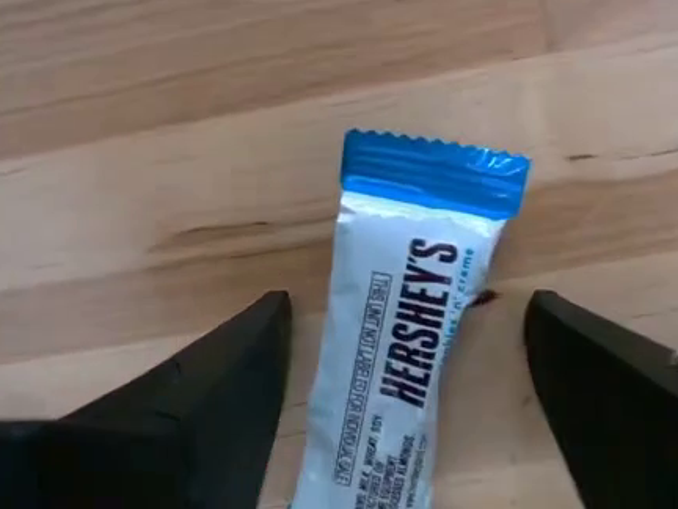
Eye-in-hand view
Operator: To point my fingers straight at the slim blue-and-white candy bar, up or down in my image?
Robot: Up.
